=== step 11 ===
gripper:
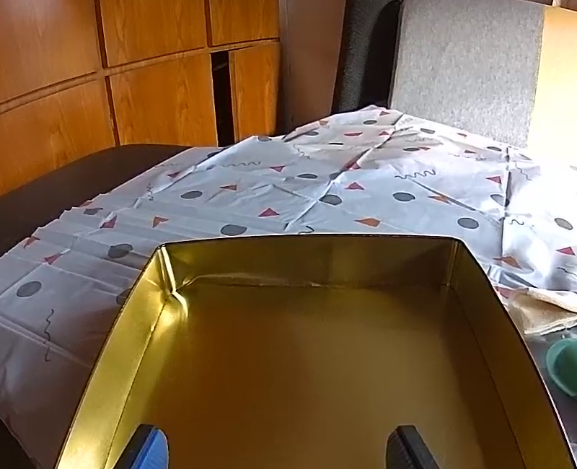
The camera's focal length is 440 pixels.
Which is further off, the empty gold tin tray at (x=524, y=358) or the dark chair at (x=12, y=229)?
dark chair
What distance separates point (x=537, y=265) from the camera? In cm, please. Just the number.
44.1
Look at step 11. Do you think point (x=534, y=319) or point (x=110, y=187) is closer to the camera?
point (x=534, y=319)
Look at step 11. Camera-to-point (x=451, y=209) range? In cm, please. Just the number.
55.3
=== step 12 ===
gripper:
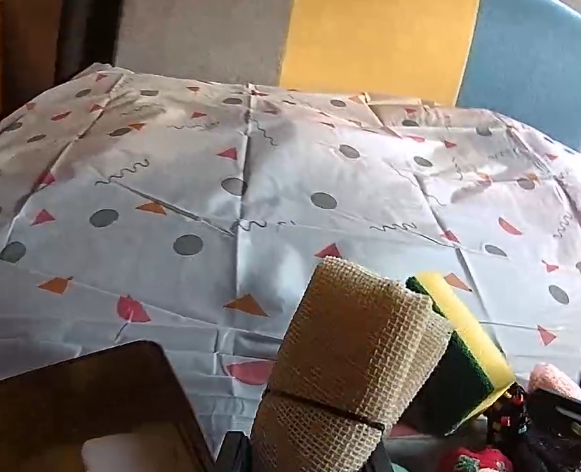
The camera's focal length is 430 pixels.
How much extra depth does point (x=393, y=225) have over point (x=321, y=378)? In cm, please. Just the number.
39.1
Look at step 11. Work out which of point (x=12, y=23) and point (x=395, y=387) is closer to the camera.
point (x=395, y=387)
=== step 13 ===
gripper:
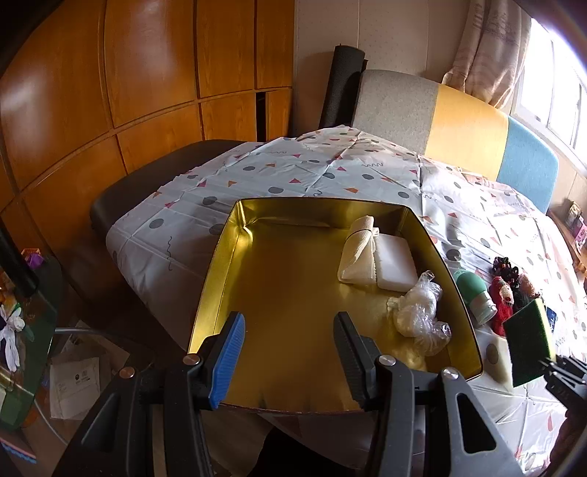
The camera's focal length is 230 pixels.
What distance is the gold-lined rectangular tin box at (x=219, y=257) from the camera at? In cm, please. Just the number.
26.1
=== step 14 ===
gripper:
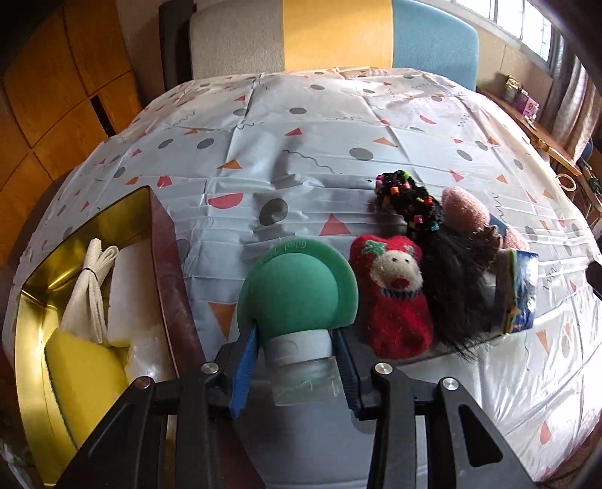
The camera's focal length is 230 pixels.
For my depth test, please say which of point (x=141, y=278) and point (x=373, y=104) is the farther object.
point (x=373, y=104)
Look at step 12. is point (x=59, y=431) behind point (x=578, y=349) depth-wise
No
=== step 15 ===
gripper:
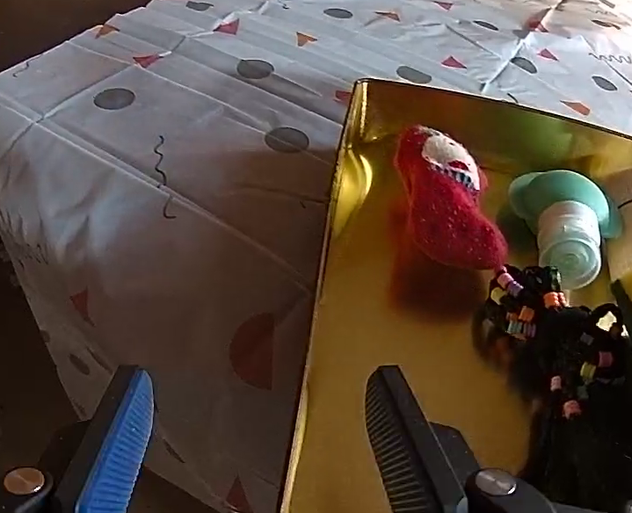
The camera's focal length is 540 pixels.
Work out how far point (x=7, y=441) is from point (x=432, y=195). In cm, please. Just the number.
72.8
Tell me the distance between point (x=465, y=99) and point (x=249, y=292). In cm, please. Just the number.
18.8
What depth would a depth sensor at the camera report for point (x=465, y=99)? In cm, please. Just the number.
33.0
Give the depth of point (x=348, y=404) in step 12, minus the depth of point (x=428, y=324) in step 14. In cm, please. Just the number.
-4.5
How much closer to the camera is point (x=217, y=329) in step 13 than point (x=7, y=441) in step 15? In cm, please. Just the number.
44.8
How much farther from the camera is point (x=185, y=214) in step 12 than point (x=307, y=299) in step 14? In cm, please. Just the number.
32.4
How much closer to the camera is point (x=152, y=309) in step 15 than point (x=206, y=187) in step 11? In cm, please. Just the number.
38.4
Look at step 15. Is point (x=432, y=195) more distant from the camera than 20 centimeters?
Yes
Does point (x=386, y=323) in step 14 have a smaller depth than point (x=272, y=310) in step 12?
Yes
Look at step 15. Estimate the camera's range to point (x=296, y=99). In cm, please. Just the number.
39.2
